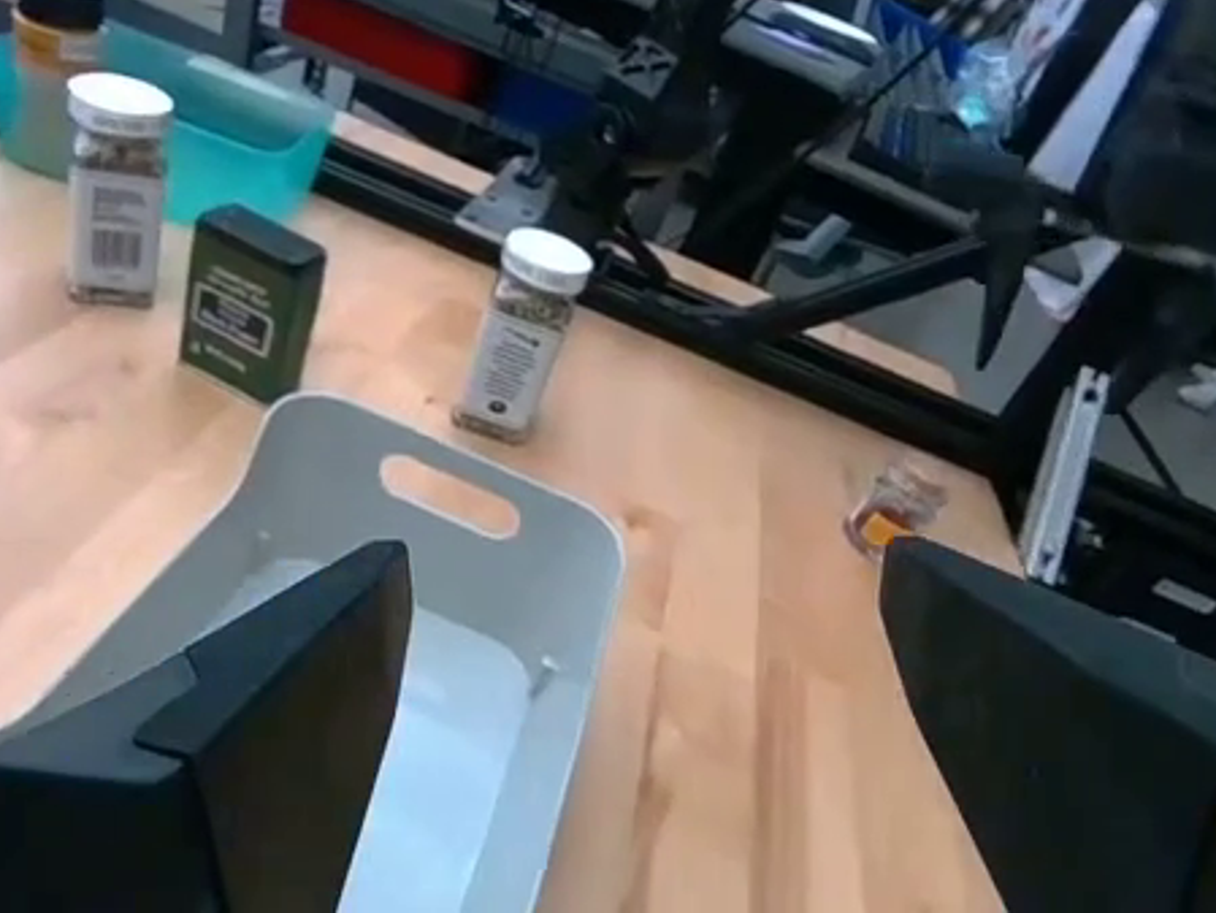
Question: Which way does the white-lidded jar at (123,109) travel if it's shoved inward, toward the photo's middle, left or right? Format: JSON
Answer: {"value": "right"}

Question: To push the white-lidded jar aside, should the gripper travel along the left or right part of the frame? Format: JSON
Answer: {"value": "left"}

